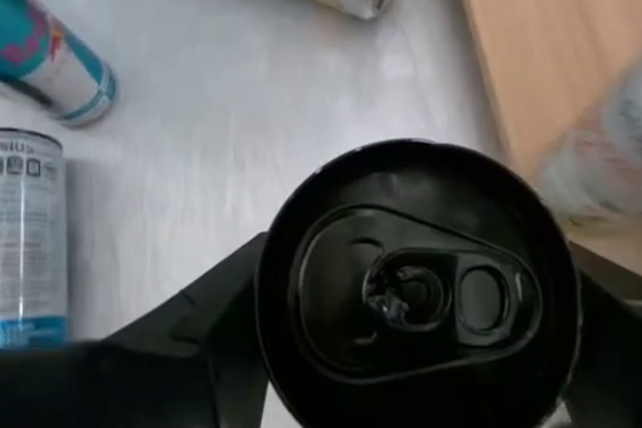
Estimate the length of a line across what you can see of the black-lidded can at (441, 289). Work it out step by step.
Real span: about 5.4 cm
Opposite edges: (256, 291), (578, 289)
Span in the image = sqrt((578 - 256)^2 + (291 - 289)^2) = 322 px
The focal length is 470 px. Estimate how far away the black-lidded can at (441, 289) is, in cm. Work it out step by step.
Depth = focal length * real span / span in the image = 470 * 5.4 / 322 = 7.9 cm
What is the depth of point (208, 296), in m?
0.074
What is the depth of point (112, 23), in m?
0.339
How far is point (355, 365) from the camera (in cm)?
7.6
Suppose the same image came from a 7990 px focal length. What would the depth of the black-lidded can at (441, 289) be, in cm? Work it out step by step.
Depth = focal length * real span / span in the image = 7990 * 5.4 / 322 = 134.0 cm
